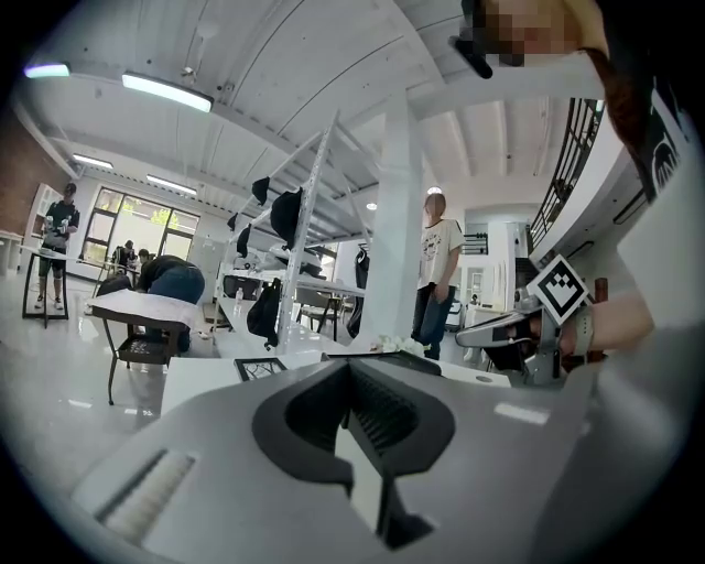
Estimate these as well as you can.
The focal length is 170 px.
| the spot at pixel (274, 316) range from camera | 0.601 m |
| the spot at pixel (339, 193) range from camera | 1.443 m |
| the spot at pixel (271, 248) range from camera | 1.139 m |
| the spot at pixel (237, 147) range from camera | 1.941 m |
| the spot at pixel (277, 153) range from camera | 2.155 m |
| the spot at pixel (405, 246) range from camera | 0.830 m |
